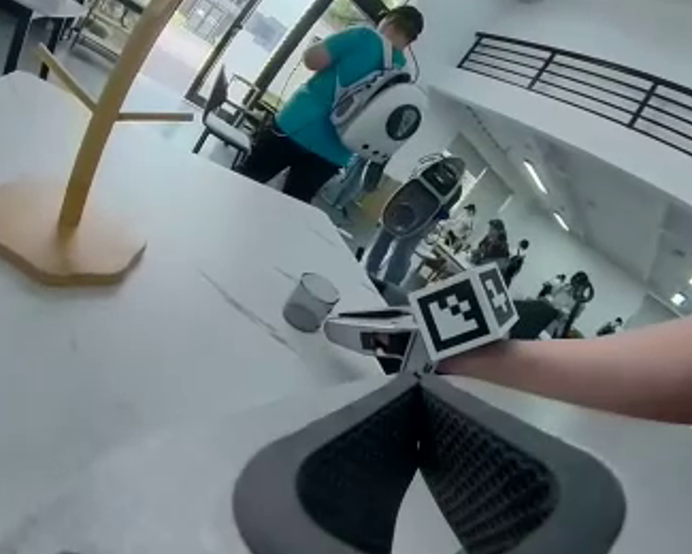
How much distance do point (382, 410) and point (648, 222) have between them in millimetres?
4870

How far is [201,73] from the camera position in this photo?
3521mm

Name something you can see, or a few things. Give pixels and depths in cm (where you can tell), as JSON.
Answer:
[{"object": "cup", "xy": [309, 301], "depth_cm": 38.6}, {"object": "mug tree", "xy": [88, 135]}]

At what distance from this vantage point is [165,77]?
133.26 inches

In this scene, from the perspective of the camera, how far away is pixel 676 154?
2016mm

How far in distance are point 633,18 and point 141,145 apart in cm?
516.6

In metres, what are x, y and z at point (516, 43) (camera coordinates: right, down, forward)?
(2.446, -3.472, 3.542)

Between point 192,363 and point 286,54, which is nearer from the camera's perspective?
point 192,363

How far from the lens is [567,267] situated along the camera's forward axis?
4.69m

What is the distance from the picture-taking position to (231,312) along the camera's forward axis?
0.36 meters

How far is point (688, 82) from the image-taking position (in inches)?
70.79

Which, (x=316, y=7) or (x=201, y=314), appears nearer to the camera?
(x=201, y=314)

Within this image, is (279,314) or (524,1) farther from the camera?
(524,1)

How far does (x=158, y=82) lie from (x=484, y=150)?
16.838 ft

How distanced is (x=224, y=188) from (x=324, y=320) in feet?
1.13

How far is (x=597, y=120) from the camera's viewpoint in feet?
8.75

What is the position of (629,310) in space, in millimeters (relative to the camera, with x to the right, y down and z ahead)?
(4456, 738, 3987)

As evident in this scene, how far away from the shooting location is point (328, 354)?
39.8 centimetres
